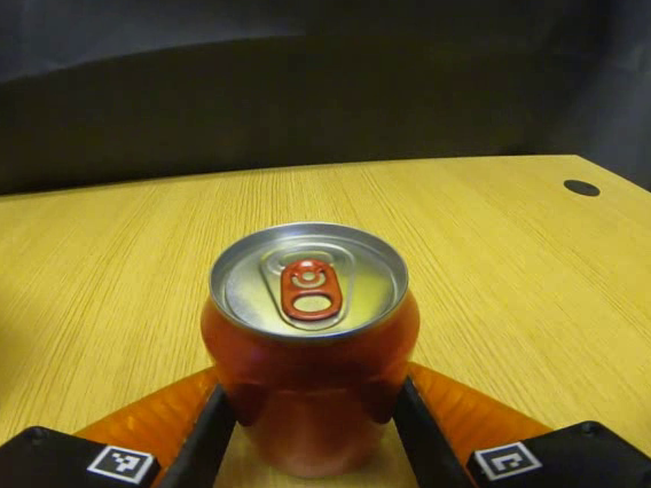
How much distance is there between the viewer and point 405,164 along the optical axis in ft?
1.473

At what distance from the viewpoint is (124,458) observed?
6.8 cm

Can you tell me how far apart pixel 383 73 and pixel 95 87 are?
0.331m

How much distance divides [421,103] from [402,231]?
212mm

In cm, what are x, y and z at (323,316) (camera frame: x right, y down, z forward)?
(0.0, 2.0, 8.8)

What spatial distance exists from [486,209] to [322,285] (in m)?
0.298

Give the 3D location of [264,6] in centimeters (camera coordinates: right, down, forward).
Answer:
(-6.3, -27.5, 29.7)

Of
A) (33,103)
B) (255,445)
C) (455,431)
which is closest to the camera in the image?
(455,431)

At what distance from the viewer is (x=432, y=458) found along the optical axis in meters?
0.085

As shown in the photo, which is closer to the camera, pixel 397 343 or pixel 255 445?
pixel 397 343

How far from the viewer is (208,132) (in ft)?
1.286

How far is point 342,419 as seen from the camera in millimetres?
99

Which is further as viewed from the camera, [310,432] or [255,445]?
[255,445]

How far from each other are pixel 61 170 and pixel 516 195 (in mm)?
562

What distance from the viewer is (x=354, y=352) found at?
8.7 centimetres

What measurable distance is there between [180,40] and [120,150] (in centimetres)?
16.8

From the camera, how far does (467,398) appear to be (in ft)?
0.361

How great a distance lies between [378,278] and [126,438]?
9.4cm

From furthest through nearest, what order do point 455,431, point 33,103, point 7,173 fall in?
1. point 7,173
2. point 33,103
3. point 455,431

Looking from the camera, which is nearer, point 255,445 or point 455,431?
point 455,431

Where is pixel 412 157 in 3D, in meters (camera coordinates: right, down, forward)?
(0.115, -0.129, 0.463)

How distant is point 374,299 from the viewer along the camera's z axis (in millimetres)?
94

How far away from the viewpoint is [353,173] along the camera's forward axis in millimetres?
433
